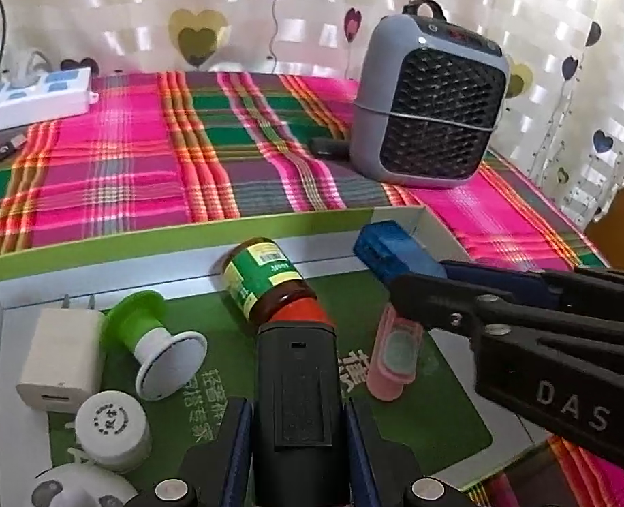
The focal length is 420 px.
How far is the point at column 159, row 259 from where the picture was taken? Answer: 19 cm
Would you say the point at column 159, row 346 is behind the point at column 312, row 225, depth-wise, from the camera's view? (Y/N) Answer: N
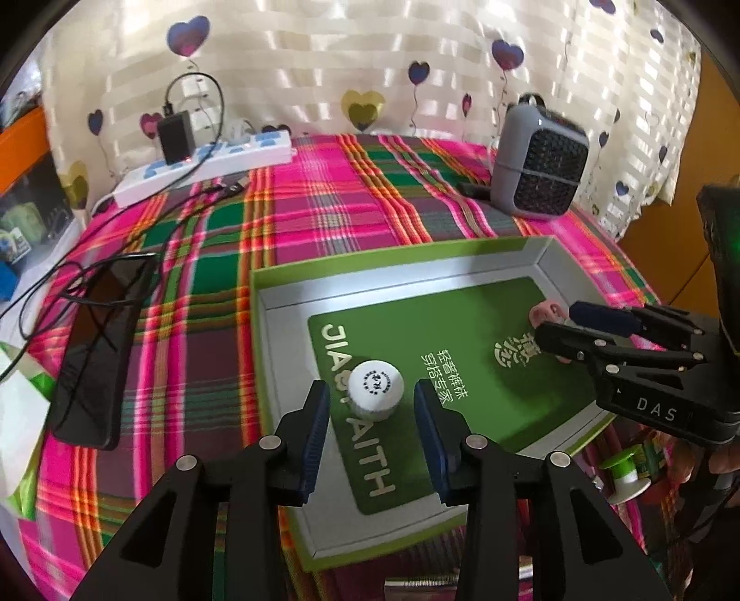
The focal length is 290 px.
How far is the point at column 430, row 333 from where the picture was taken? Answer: 17 cm
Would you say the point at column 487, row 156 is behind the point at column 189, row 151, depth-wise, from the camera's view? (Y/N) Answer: Y
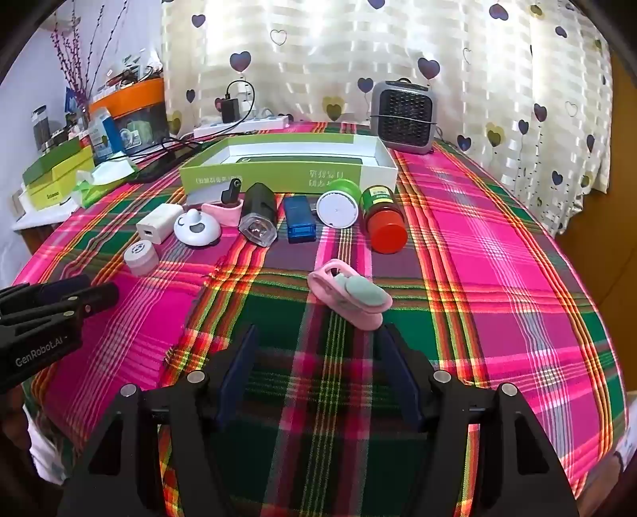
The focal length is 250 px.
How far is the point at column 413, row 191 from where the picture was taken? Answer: 26 cm
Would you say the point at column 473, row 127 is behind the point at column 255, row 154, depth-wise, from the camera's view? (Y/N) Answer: Y
